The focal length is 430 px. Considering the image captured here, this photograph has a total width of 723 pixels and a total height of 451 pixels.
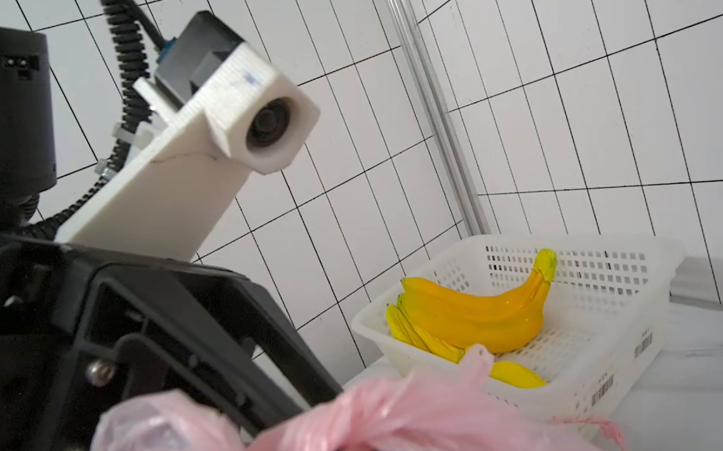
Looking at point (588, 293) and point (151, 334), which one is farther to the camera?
point (588, 293)

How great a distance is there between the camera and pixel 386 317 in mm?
625

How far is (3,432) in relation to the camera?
115mm

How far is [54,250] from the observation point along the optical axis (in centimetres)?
12.3

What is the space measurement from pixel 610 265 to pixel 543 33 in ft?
0.982

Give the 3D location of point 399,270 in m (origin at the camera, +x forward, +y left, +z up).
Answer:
(0.801, -0.070, -0.076)

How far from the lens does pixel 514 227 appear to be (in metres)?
0.779

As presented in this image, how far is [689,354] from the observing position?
43.8cm

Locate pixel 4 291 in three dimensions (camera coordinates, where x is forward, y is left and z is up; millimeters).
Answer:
(114, 90, -15)

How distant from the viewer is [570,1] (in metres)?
0.516

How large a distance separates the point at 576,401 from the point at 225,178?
1.118ft

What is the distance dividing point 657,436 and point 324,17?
707 mm

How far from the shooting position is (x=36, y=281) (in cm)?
12.0

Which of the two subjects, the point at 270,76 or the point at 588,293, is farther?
the point at 588,293

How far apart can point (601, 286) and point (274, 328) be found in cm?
50.8

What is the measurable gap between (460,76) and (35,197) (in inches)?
26.62

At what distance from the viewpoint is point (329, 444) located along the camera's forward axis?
78 millimetres

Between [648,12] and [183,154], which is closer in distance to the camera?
[183,154]

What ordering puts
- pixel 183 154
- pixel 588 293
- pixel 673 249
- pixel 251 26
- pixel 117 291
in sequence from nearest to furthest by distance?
pixel 117 291, pixel 183 154, pixel 673 249, pixel 588 293, pixel 251 26

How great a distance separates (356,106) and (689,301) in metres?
0.565

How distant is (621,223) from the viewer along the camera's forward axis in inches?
23.08

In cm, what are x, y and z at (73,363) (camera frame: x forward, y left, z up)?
(11.8, 7.5, -3.3)

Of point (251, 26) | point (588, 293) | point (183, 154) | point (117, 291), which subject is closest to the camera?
point (117, 291)
